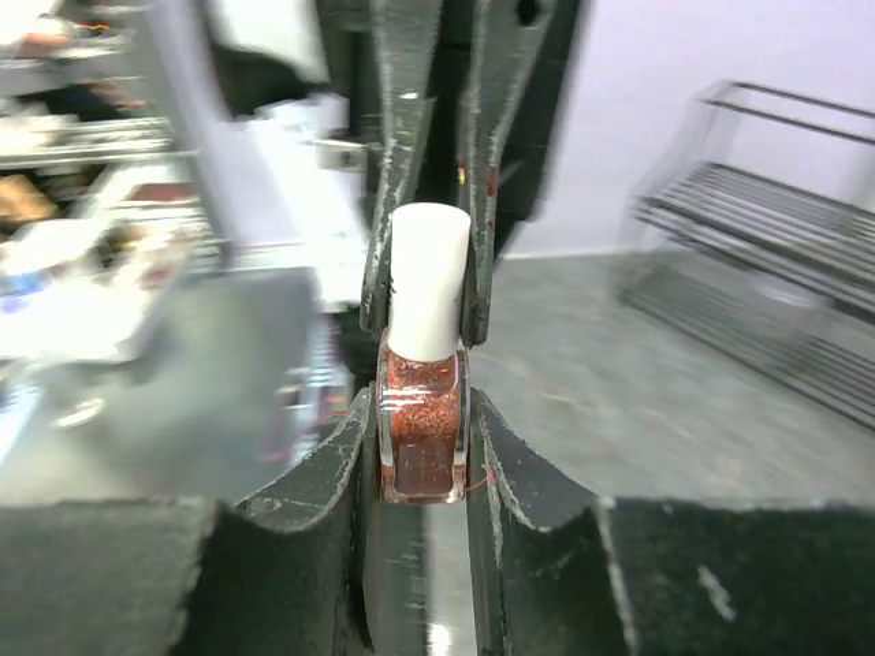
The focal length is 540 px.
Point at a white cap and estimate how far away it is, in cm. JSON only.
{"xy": [429, 231], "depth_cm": 10.1}
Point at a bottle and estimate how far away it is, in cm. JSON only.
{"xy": [424, 388], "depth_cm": 11.3}
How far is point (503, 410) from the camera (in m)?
0.604
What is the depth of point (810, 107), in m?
0.732
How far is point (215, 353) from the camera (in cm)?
68.8
